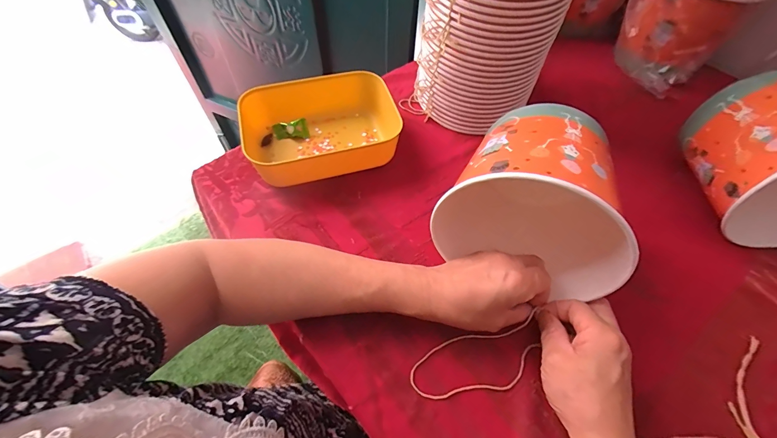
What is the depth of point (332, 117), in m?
0.415
